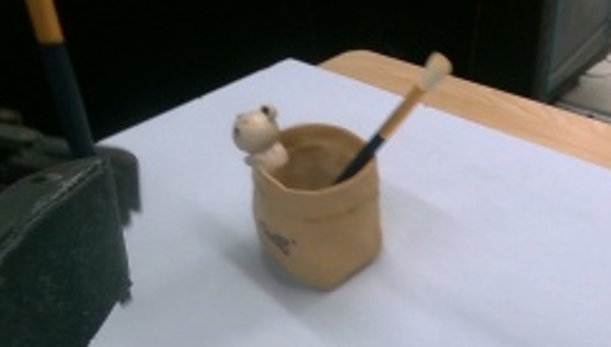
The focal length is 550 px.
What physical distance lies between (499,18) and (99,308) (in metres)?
1.517

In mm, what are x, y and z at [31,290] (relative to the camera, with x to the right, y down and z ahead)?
(-33, 14, 70)

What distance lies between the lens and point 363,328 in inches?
12.07

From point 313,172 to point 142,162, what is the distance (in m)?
0.200

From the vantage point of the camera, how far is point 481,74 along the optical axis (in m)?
1.523

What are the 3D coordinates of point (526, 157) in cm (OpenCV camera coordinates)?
(17.7, -1.3, 42.0)

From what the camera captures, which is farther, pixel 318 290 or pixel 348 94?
pixel 348 94

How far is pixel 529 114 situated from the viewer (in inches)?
20.17

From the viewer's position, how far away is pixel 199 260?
37.5 cm

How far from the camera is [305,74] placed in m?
0.607

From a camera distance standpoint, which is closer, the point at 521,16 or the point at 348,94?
the point at 348,94

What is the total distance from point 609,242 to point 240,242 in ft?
0.805

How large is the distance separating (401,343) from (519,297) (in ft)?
0.249

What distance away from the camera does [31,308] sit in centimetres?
7.0

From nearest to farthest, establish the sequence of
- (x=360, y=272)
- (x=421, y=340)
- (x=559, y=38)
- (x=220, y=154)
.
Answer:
(x=421, y=340) → (x=360, y=272) → (x=220, y=154) → (x=559, y=38)

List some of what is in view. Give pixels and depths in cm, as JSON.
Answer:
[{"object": "tan bear pot", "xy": [318, 222], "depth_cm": 30.3}, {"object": "dark-handled brush", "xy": [49, 31], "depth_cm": 18.0}]

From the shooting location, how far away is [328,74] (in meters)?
0.595

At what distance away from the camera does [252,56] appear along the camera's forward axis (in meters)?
1.340
